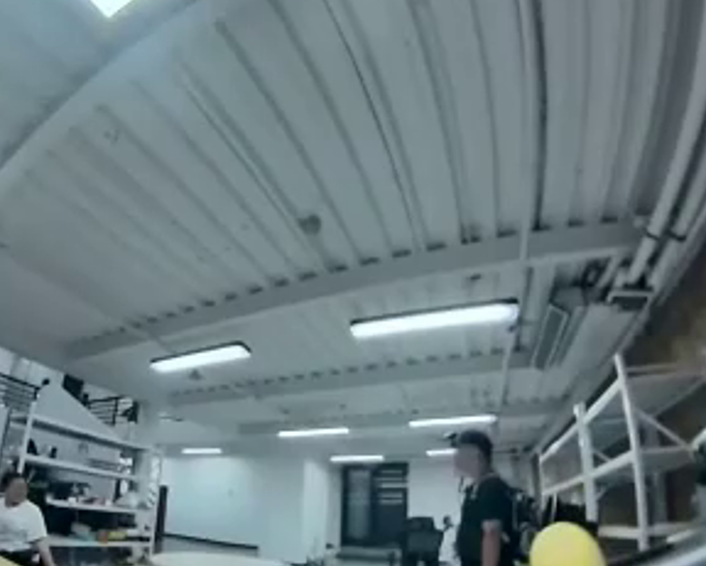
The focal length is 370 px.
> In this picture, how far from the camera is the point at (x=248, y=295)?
Estimated at 276.2cm.
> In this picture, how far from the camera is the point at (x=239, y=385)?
Estimated at 418.0cm.
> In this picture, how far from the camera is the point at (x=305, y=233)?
Estimated at 231.6cm.
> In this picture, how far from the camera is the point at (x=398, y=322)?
Estimated at 253.3cm.
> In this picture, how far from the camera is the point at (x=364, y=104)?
Estimated at 167.5cm.
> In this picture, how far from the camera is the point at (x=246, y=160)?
Estimated at 184.5cm.
